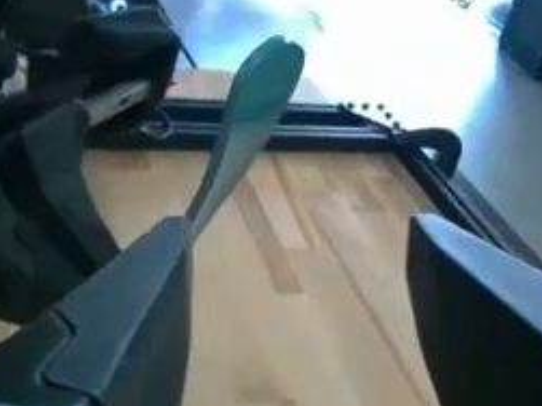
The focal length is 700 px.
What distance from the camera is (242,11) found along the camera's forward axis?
3.38 metres

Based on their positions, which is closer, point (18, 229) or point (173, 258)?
point (173, 258)

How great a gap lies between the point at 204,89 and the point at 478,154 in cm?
209.3

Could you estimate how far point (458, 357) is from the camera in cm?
9.2

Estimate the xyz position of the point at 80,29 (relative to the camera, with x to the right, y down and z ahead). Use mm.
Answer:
(-69, -63, 247)

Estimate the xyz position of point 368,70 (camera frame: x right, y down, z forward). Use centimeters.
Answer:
(43.5, -60.0, 313.7)

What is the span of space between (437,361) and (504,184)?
8.439ft

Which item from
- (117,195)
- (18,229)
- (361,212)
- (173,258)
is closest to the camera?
(173,258)

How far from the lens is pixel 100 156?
65.6cm

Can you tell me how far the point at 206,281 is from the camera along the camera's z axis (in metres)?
0.55

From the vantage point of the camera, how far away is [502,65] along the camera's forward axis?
3.55 m

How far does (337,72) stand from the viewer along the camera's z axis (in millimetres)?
3044

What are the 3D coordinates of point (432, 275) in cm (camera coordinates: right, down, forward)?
(2.2, 1.0, 9.8)

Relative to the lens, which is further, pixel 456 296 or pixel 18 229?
pixel 18 229

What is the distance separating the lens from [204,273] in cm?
56.1

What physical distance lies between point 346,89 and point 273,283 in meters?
2.42

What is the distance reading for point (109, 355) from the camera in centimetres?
6.6

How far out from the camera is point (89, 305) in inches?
2.99

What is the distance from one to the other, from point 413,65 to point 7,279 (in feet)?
10.68

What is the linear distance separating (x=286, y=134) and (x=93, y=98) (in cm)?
48.6

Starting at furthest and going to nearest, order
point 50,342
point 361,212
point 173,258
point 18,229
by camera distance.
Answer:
1. point 361,212
2. point 18,229
3. point 173,258
4. point 50,342

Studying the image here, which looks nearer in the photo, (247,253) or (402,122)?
(247,253)

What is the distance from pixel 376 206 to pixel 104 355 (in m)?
0.64
